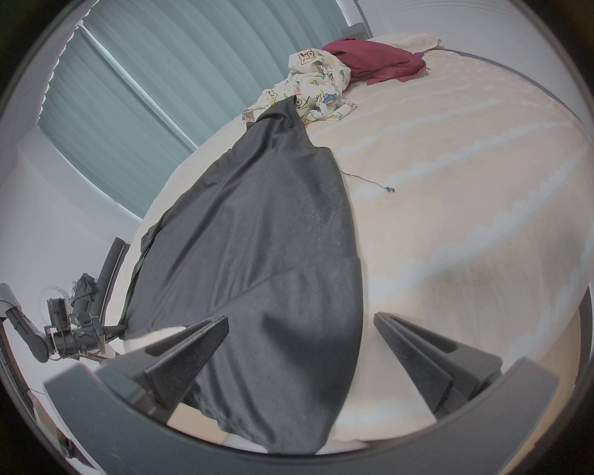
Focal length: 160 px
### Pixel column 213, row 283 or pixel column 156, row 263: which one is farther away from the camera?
Pixel column 156, row 263 is further away.

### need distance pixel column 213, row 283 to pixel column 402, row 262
I get 7.0 in.

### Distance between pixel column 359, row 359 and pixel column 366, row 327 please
About 0.8 in, straight-line.

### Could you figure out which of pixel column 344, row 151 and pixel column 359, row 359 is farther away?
Pixel column 344, row 151 is the farther one.

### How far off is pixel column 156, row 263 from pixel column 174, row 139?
Estimated: 65.4 in.

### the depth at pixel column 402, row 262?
Somewhere near 3.6 in.

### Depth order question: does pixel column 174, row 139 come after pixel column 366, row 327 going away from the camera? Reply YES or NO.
YES

